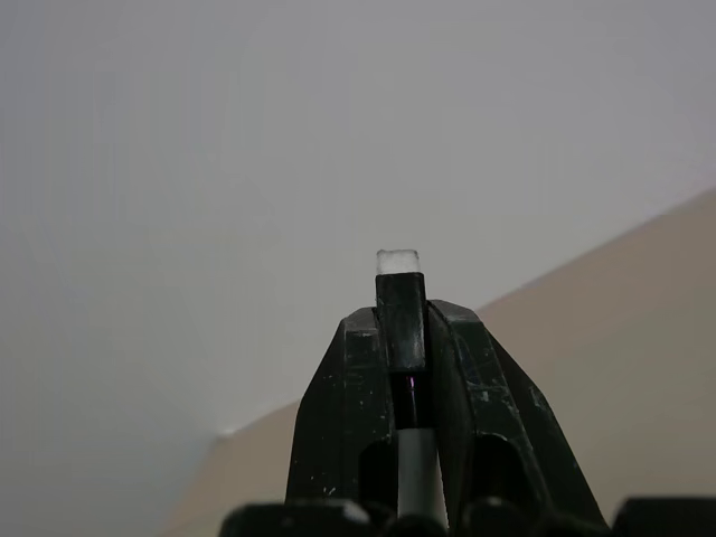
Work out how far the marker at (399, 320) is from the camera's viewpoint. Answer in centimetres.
approximately 8.8 cm
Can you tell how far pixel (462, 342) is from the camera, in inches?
approximately 2.9 in
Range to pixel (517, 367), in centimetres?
approximately 7.0 cm
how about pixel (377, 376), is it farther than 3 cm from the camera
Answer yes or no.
yes
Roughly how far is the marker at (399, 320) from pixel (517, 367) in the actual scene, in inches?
approximately 1.0 in
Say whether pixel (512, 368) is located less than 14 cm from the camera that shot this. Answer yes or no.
yes
